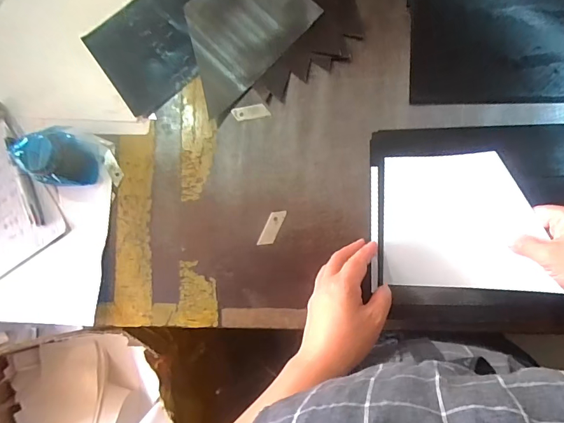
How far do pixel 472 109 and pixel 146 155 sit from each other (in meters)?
0.412

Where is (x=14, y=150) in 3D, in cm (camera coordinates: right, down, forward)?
(-31.7, -7.0, 52.5)

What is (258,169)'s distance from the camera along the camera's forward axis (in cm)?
50.0

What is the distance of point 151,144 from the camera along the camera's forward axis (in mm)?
548

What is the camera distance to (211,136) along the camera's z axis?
0.525 m

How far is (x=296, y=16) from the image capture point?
1.692 feet

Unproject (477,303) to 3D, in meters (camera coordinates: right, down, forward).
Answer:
(0.213, 0.100, 0.401)

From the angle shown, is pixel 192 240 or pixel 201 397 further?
pixel 201 397

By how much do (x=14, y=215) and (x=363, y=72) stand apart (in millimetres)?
491

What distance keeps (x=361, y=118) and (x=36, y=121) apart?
0.438 m

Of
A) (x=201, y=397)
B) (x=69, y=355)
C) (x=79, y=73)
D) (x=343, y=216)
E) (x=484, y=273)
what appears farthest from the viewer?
(x=69, y=355)

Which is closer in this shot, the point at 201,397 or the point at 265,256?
the point at 265,256

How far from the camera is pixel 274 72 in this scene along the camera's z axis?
0.517 m

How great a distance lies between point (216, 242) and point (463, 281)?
0.295 meters

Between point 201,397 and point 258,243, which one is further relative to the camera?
point 201,397

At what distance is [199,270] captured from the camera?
499 mm

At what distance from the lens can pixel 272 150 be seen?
50.0 centimetres

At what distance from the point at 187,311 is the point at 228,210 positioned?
133 mm

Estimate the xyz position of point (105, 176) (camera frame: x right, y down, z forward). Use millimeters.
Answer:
(-229, -43, 559)

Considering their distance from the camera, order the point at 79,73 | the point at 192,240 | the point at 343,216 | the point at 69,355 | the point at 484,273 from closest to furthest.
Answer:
the point at 484,273 → the point at 343,216 → the point at 192,240 → the point at 79,73 → the point at 69,355

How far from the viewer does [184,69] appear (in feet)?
1.790

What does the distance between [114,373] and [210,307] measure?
673 mm

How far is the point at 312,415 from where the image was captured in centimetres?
19.5
